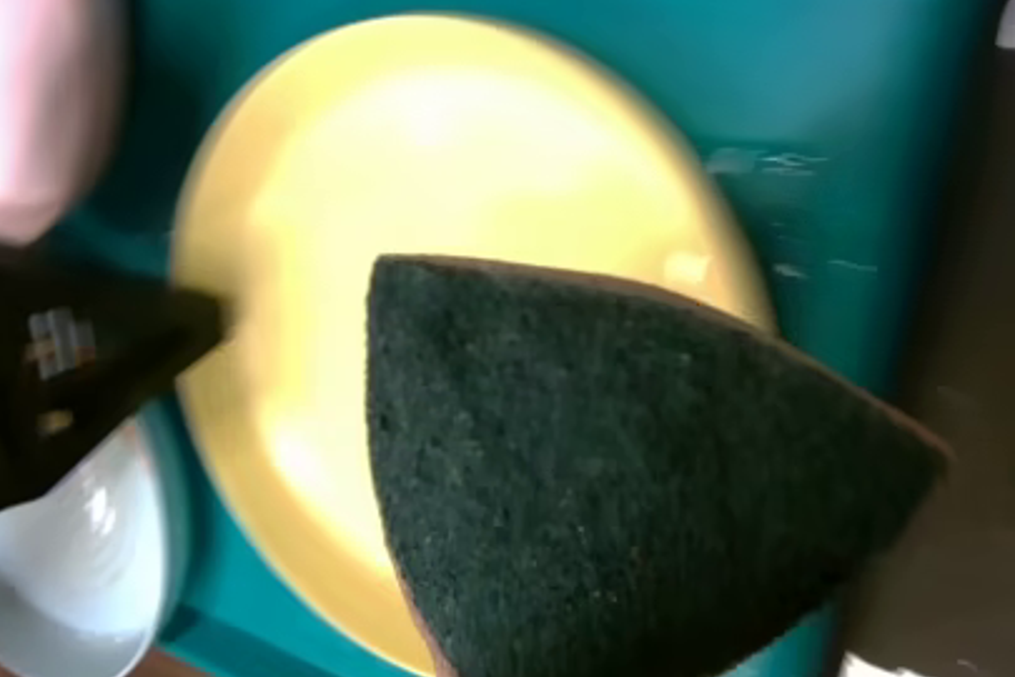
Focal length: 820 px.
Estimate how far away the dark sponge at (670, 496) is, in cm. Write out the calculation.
True span ≈ 4.8 cm
Edge pixels: (376, 484), (912, 507)
Span in pixels = √((912 − 376)² + (507 − 484)²) = 536 px
Distance from the camera = focal length × true span ÷ span in pixels = 820 × 4.8 ÷ 536 = 7.3 cm
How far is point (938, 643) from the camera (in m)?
0.197
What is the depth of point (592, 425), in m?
0.071
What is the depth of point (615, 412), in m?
0.071
